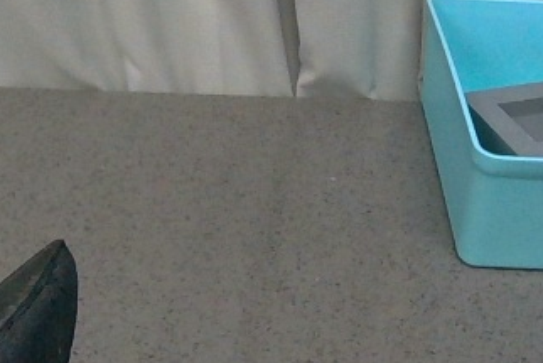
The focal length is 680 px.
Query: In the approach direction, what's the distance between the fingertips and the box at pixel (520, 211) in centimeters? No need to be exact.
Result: ~26 cm
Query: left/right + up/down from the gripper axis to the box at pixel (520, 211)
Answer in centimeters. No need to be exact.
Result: 14 cm right and 19 cm down
